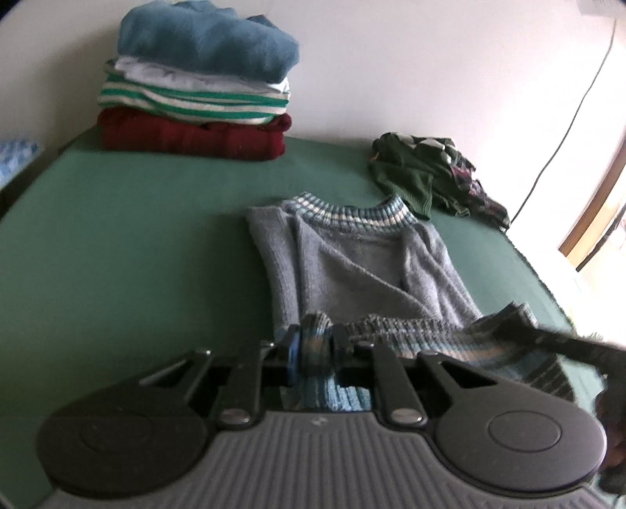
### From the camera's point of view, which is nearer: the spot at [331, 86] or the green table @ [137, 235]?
green table @ [137, 235]

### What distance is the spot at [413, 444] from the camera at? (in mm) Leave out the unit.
49

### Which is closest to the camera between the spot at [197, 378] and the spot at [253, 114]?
spot at [197, 378]

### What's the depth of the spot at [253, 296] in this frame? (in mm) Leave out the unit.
219

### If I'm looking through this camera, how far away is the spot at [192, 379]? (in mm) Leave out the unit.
71

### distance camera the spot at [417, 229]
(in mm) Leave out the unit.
333

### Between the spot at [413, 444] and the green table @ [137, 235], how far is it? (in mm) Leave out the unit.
260

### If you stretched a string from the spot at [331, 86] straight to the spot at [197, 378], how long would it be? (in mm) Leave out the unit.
532

